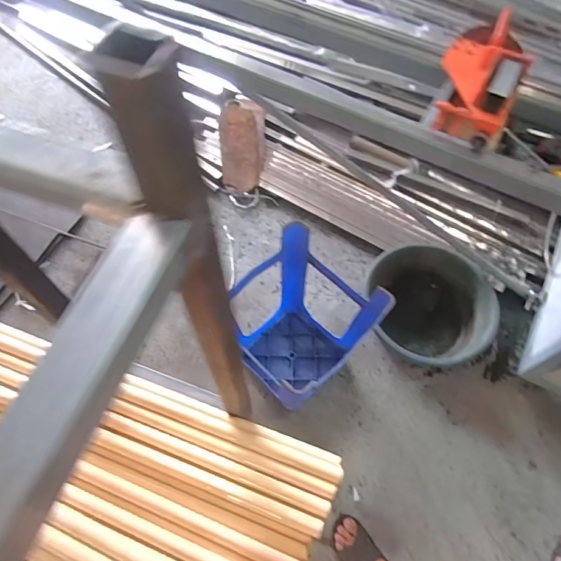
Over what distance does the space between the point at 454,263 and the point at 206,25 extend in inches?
66.39

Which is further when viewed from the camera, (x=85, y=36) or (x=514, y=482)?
(x=85, y=36)

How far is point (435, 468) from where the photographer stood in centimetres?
127.2

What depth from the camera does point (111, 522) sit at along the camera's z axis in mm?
736

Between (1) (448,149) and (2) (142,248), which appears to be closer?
(2) (142,248)

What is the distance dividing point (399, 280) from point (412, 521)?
2.419 feet

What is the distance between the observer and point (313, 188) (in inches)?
69.66

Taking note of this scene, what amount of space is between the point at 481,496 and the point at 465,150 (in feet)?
3.159

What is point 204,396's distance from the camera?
912mm

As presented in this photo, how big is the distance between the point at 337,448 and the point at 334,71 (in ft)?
5.066

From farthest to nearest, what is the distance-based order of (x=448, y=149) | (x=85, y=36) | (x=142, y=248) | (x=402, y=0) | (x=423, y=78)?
(x=85, y=36) > (x=402, y=0) > (x=423, y=78) > (x=448, y=149) > (x=142, y=248)

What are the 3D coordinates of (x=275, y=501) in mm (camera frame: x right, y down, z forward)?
(-8, 390, 765)

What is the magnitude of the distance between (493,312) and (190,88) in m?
1.528

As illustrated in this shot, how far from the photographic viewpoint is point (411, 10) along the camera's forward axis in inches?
84.43

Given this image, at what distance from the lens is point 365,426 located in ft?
4.286

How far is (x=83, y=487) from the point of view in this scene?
0.765 m

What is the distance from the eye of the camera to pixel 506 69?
945 mm

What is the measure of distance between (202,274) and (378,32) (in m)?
1.036

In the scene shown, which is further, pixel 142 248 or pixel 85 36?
pixel 85 36

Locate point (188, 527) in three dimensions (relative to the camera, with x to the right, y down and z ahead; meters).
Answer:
(-0.157, 0.424, 0.745)

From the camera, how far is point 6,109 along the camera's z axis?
6.801 ft

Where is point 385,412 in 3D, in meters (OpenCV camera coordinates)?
(0.317, 0.400, 1.311)

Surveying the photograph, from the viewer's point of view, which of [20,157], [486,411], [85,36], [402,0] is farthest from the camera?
[85,36]
